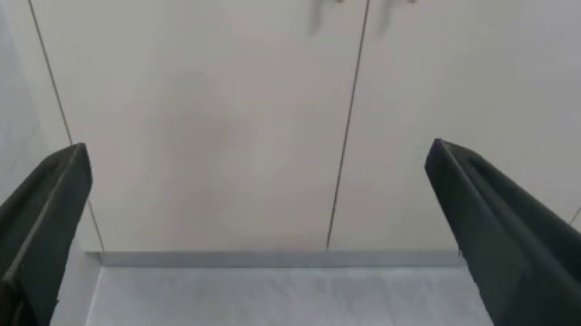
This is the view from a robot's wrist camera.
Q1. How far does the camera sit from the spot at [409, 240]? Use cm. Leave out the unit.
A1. 83.7

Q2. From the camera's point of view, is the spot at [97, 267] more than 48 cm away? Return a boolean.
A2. true

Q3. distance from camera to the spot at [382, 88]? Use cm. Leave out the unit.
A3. 63.9

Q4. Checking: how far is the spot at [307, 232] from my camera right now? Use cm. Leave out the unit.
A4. 79.4

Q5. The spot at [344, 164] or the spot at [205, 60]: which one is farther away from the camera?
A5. spot at [344, 164]

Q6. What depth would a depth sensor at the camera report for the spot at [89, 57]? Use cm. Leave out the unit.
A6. 55.3

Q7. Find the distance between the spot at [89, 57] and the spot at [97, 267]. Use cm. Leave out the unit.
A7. 45.6

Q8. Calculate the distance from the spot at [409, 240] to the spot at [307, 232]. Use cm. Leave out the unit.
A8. 18.7

